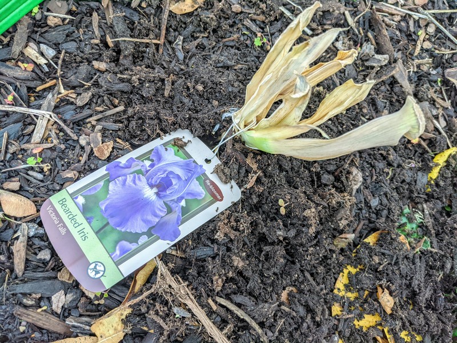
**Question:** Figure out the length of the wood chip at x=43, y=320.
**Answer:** Approximately 3.9cm.

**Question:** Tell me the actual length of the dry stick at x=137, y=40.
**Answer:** I'd say 3.6cm.

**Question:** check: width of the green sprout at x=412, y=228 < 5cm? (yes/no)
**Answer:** yes

